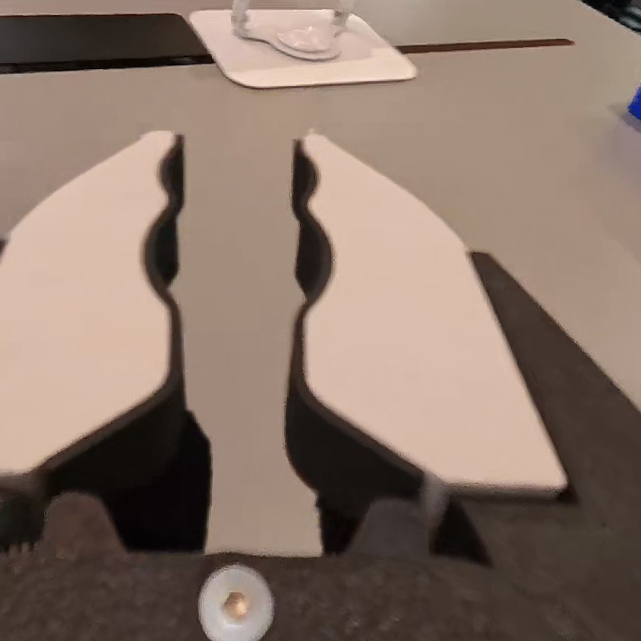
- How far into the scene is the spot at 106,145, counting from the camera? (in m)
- 0.452m
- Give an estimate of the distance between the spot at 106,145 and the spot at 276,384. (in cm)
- 24.0cm
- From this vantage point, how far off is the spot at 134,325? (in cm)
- 7.9cm
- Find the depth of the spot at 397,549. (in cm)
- 6.4cm
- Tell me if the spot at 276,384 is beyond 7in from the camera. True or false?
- true
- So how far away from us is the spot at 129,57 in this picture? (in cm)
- 53.9cm
